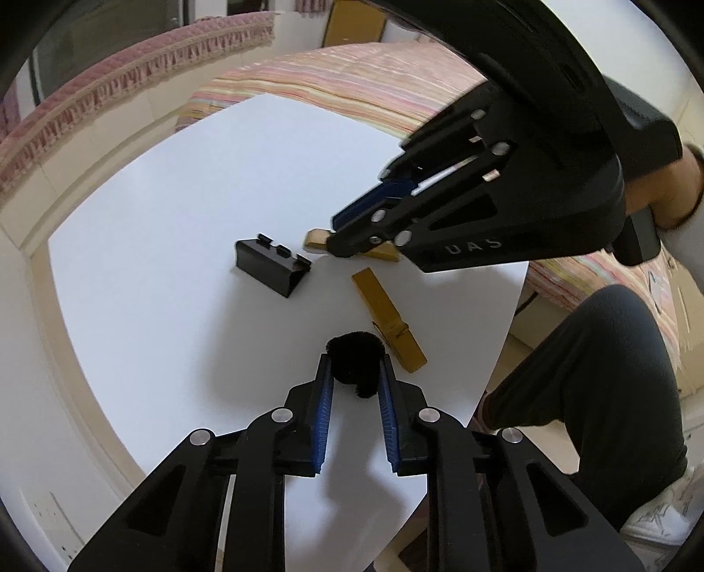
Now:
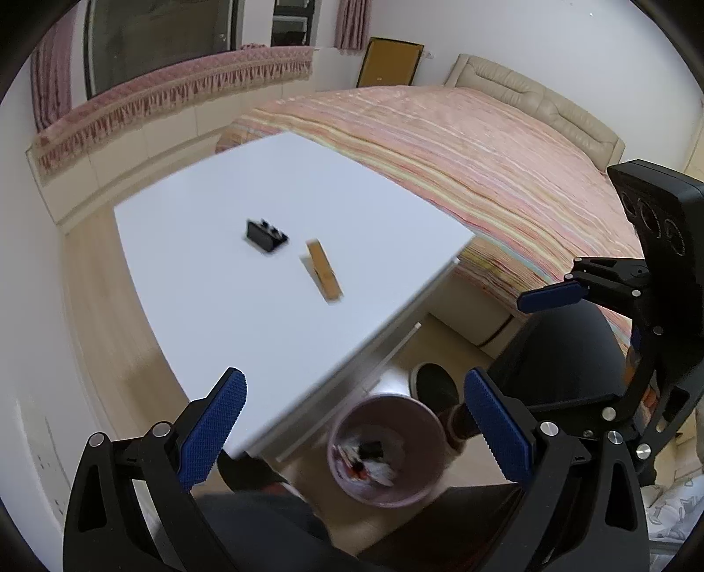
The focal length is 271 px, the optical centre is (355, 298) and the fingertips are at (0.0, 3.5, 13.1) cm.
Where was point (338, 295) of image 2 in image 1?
[421, 363]
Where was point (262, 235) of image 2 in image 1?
[267, 266]
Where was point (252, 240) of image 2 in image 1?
[250, 275]
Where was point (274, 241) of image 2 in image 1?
[291, 275]
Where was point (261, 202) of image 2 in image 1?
[244, 199]
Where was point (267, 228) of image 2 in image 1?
[271, 250]
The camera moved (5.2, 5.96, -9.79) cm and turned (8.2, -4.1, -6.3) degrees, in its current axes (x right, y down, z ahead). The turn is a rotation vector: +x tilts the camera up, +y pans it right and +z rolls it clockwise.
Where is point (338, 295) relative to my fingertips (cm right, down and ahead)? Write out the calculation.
In image 1: (421, 363)
Lens distortion: small
Corrected for the turn = (421, 363) rotated by (-8.2, 4.1, 6.3) degrees = (435, 416)
Parallax in y = 416 - 295 = 121 px
Pixels from centre = 416 - 298 = 118 px
Depth = (focal length * move down - pixels from centre * move ahead) / parallax = (271 * 5.96 - 118 * (-9.79)) / 121 = (1615.16 - (-1155.22)) / 121 = 2770.38 / 121 = 22.9 cm
Right of the camera = (x - centre x) * depth / focal length = (338 - 355) * 22.9 / 271 = -1.4 cm
Down from the camera = (y - centre y) * depth / focal length = (295 - 298) * 22.9 / 271 = -0.3 cm
Offset = (right, down, depth) - fingertips = (-1.4, -0.3, 22.9) - (0.0, 3.5, 13.1) = (-1.4, -3.8, 9.8) cm
Between the fingers? no
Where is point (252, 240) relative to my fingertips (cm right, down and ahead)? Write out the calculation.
In image 1: (250, 275)
Lens distortion: small
Corrected for the turn = (250, 275) rotated by (-8.2, 4.1, 6.3) degrees = (273, 304)
Parallax in y = 304 - 240 = 64 px
Pixels from centre = 304 - 298 = 6 px
Depth = (focal length * move down - pixels from centre * move ahead) / parallax = (271 * 5.96 - 6 * (-9.79)) / 64 = (1615.16 - (-58.74)) / 64 = 1673.9 / 64 = 26.2 cm
Right of the camera ≈ -10.7 cm
Down from the camera ≈ -6.0 cm
Offset = (right, down, depth) - fingertips = (-10.7, -6.0, 26.2) - (0.0, 3.5, 13.1) = (-10.7, -9.5, 13.1) cm
Between the fingers? no
